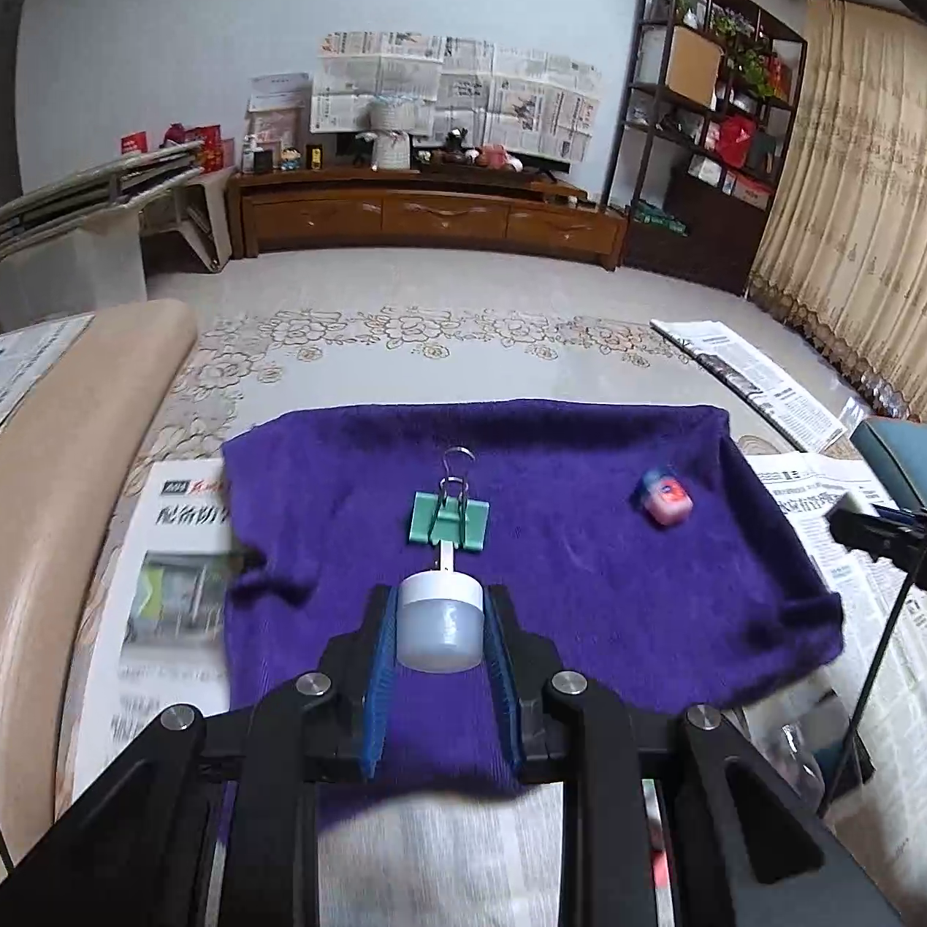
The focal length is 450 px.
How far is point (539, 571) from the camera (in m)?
0.24
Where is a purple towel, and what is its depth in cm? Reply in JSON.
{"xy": [714, 608], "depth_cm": 23.1}
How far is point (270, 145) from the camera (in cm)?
147.6
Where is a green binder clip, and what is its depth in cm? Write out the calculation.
Pixel: (443, 516)
Edges: (419, 492), (487, 502)
Size in pixels = √((487 − 419)² + (502 − 492)²) = 69 px
Physical size ≈ 3.7 cm
Depth = focal length × physical size ÷ size in pixels = 450 × 3.7 ÷ 69 = 24.1 cm
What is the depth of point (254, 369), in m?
0.36
